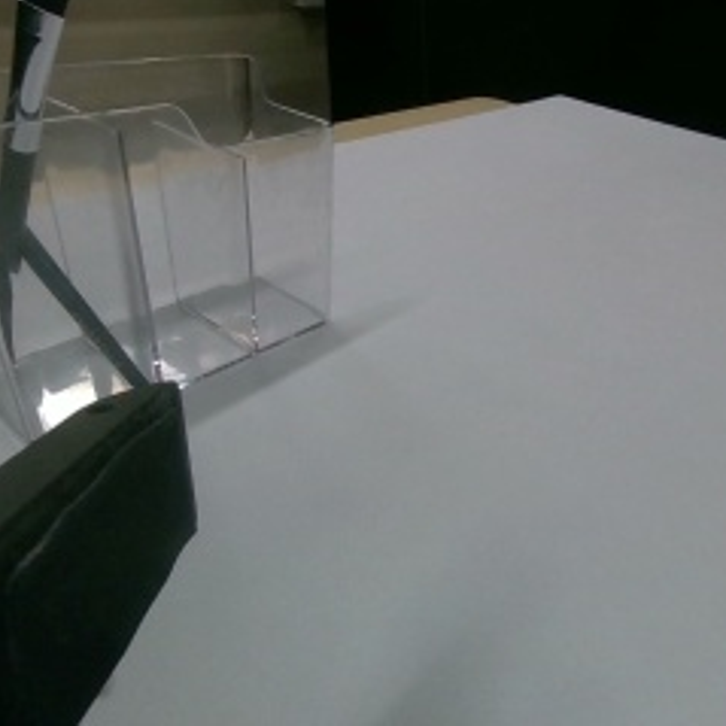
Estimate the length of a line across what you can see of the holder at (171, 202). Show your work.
True span: about 11.6 cm
Edges: (78, 65), (187, 384)
Apparent span = sqrt((187 - 78)^2 + (384 - 65)^2) = 337 px
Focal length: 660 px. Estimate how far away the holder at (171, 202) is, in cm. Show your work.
Depth = focal length * true span / apparent span = 660 * 11.6 / 337 = 22.7 cm
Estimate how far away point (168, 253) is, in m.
0.215
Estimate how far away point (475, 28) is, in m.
1.534
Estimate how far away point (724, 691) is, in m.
0.167
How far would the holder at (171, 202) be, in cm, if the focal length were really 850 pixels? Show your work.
Depth = focal length * true span / apparent span = 850 * 11.6 / 337 = 29.3 cm
